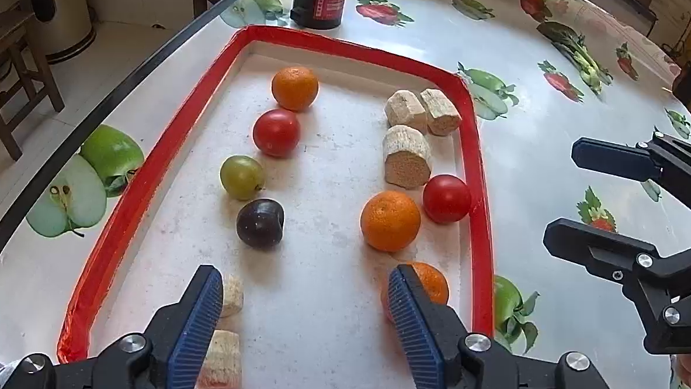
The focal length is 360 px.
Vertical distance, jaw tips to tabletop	2.4 inches
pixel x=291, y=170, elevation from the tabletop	0.0 inches
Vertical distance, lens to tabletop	7.3 inches
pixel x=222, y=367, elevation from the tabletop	0.9 inches
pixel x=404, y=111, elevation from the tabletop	1.0 inches
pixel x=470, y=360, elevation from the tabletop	4.3 inches
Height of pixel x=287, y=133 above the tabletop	0.8 inches
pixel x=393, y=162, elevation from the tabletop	0.7 inches
